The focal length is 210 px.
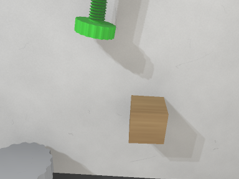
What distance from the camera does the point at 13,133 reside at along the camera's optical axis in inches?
7.31

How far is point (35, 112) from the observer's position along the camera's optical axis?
0.575ft

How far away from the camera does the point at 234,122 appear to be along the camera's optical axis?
0.549ft

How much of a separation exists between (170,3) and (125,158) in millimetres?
136

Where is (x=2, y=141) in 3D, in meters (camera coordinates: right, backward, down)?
(-0.095, -0.190, 0.044)

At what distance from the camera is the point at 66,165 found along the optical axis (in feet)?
0.650

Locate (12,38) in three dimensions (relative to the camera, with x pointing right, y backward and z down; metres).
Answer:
(-0.070, -0.150, -0.034)

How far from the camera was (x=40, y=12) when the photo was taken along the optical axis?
0.464 feet

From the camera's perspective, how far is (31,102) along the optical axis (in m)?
0.171

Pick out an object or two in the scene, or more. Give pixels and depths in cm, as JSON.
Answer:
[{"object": "cube", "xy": [148, 120], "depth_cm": 14.1}]

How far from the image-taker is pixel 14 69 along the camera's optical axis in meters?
0.160

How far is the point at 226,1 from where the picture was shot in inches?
5.03
